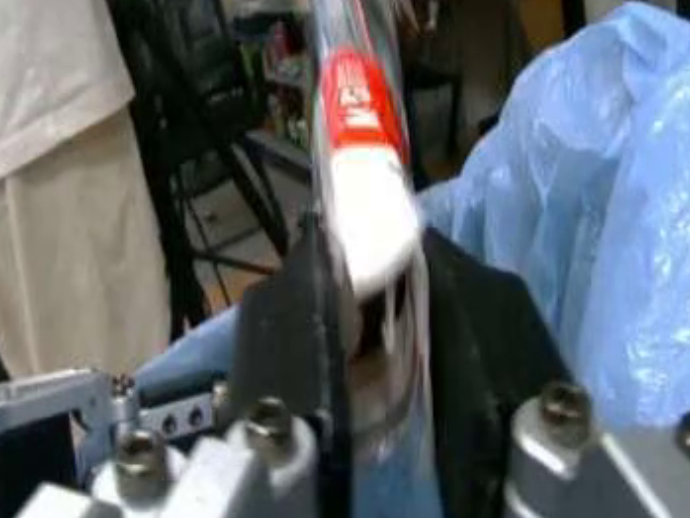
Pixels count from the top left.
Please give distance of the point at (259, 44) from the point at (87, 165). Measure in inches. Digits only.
96.0
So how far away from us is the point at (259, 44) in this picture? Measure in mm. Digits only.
3037
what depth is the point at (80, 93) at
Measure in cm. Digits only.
67.5
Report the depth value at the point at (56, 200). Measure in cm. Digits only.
68.9
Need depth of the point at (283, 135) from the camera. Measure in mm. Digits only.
3001
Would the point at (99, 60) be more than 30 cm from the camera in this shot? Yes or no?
yes
